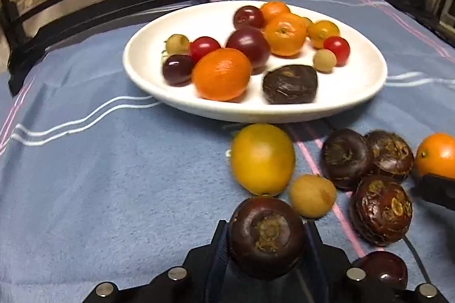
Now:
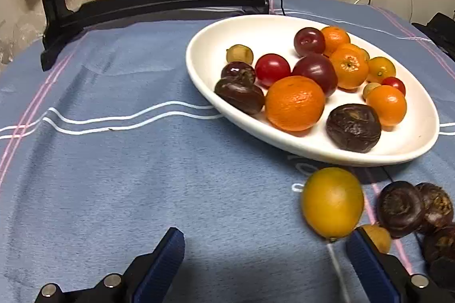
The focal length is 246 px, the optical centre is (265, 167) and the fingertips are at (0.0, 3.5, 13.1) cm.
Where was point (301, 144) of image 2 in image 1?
[230, 109]
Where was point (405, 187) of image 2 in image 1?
[347, 135]
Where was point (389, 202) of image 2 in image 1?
[329, 153]
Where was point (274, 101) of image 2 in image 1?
[197, 76]
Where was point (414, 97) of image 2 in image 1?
[359, 51]
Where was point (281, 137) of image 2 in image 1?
[211, 107]
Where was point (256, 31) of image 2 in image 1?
[196, 19]
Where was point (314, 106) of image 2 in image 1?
[236, 72]
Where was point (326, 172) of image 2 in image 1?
[246, 129]
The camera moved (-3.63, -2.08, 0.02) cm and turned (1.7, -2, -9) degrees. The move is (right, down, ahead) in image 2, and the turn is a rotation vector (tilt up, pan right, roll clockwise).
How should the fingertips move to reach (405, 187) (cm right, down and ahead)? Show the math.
Same point in image 1: (347, 135)
Lens distortion: too large to triangulate
Depth by eye: about 14.5 cm
Right of the camera: about 9.4 cm
Down from the camera: about 1.4 cm
Offset = (right, down, depth) - fingertips = (9.4, 1.4, 14.5) - (0.0, 3.5, 13.1) = (9.4, -2.1, 1.4) cm
If I closed now, would that point be between the fingertips? no
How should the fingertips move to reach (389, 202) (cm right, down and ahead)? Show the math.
Same point in image 1: (329, 153)
Lens distortion: too large to triangulate
Depth by eye: about 14.9 cm
Right of the camera: about 8.3 cm
Down from the camera: about 2.3 cm
Offset = (right, down, depth) - fingertips = (8.3, 2.3, 14.9) - (0.0, 3.5, 13.1) = (8.3, -1.2, 1.8) cm
If I closed now, would that point be between the fingertips? no
